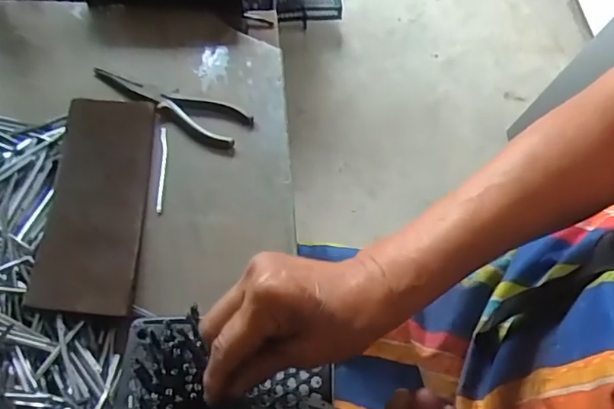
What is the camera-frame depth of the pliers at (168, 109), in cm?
59.6
